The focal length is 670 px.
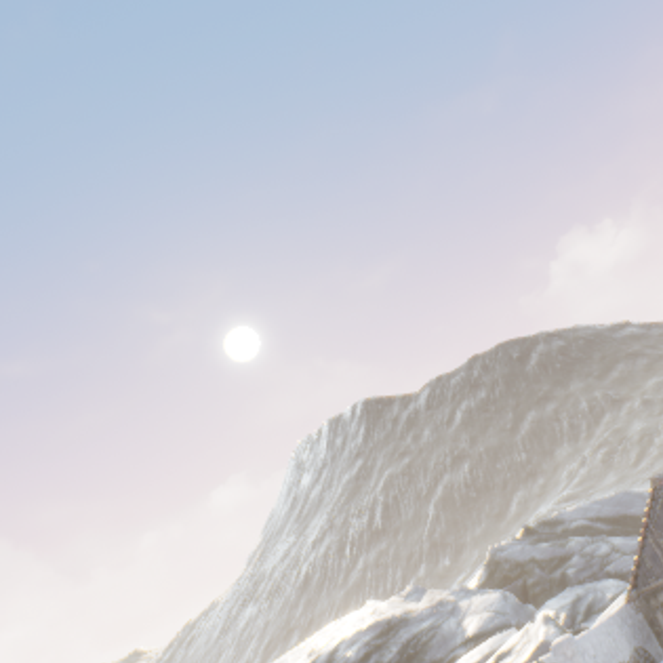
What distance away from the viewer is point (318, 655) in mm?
36687

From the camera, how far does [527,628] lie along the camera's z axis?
95.4ft

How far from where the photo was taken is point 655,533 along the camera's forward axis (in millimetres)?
23991

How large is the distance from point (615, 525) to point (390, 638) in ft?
55.3

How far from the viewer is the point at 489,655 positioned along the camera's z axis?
30.5 meters

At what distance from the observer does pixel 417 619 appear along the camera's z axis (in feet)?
123

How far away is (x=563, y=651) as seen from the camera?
2123 cm

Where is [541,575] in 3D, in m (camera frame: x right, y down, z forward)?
(12.77, 14.15, 41.29)

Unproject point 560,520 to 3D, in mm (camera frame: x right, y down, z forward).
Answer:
(15326, 12111, 45004)

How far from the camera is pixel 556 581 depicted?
40.6 metres

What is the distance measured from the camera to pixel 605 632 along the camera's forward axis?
895 inches

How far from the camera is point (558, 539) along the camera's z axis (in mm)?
43213

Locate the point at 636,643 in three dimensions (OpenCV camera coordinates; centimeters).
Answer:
(1048, 1034, 2354)
